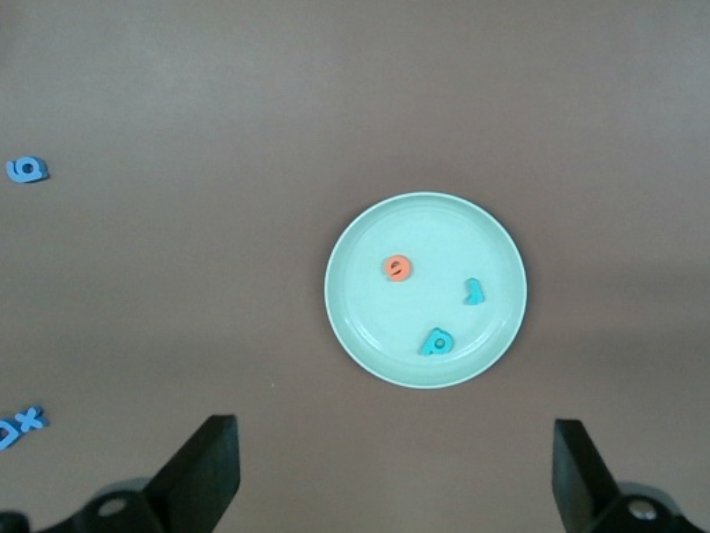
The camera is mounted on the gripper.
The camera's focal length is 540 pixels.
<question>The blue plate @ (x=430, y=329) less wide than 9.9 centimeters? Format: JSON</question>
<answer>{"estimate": false}</answer>
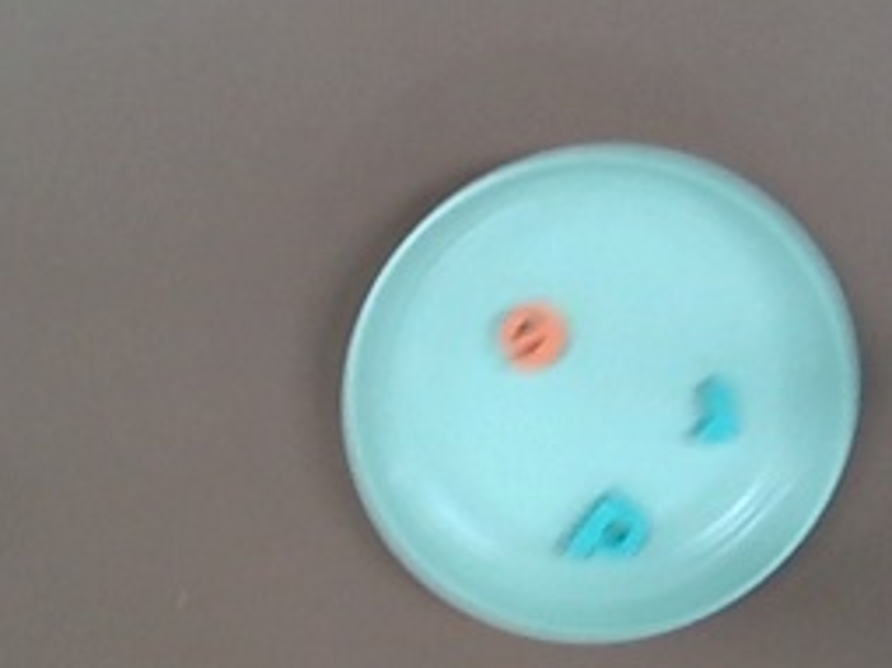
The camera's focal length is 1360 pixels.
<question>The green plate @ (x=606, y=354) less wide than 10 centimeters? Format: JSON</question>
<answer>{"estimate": false}</answer>
